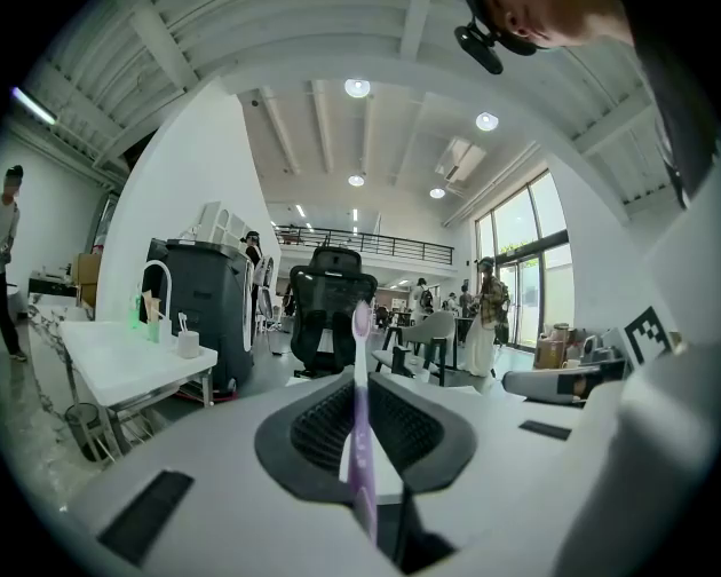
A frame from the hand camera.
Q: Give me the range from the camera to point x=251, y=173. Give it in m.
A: 2.467 m
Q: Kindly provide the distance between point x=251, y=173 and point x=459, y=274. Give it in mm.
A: 6875 mm
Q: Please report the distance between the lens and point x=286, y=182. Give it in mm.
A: 5673 mm
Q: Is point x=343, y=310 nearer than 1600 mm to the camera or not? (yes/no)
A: Yes
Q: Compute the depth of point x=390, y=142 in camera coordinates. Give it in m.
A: 4.277 m
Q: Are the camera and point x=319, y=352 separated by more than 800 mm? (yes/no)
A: Yes
